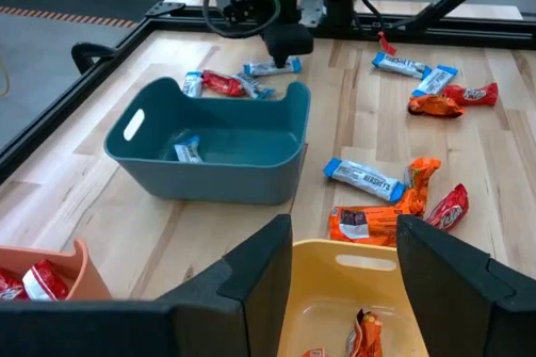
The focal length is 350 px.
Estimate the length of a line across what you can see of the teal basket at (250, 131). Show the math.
True size: about 21.6 cm
Edges: (107, 137), (303, 144)
Size in the image = sqrt((303 - 107)^2 + (144 - 137)^2) = 196 px
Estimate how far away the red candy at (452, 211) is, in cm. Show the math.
True size: about 2.5 cm
Edges: (441, 200), (459, 218)
Size in the image = sqrt((459 - 441)^2 + (218 - 200)^2) = 25 px
Depth = focal length * true size / size in the image = 350 * 2.5 / 25 = 35.0 cm
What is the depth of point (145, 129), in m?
0.407
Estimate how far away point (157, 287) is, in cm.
32.4
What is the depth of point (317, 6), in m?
0.662
